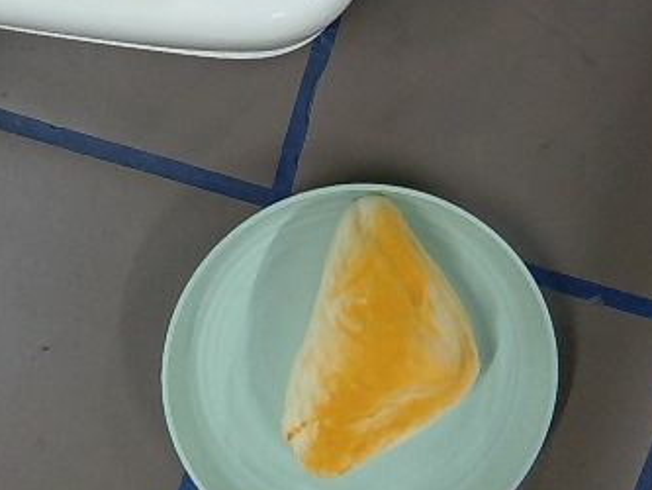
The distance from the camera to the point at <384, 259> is 0.430 m.
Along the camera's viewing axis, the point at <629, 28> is 0.459 m out.
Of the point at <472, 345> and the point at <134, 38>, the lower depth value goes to the point at <134, 38>.
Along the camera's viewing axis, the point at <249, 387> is 0.475 m out.
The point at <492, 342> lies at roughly 0.478 m from the camera.
